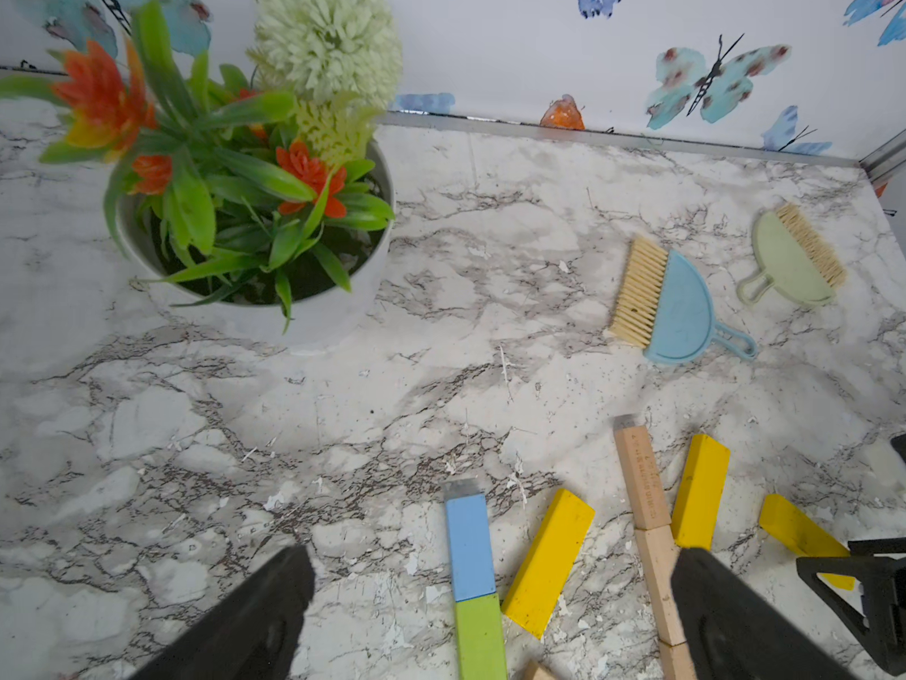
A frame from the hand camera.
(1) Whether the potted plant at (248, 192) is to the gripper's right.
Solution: Nope
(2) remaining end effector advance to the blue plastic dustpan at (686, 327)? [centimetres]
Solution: 29 cm
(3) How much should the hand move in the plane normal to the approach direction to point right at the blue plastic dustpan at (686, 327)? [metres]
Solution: Right by 0.20 m, then down by 0.07 m
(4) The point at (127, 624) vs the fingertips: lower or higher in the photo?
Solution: Lower
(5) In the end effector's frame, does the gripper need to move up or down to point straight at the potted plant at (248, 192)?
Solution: Up
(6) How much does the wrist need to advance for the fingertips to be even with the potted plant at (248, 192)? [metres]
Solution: 0.09 m
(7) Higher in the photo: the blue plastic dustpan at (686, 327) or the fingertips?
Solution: The blue plastic dustpan at (686, 327)
